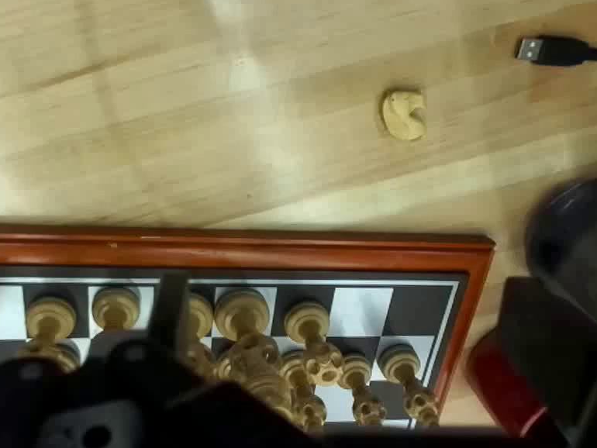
<question>Before I pick it up, is the dark square seen at (418, 305) wider than 30 mm? True or false?</question>
<answer>true</answer>
<question>How much distance separates the camera from the dark square seen at (418, 305)? Tell me briefly.</question>
<answer>Around 392 mm.</answer>
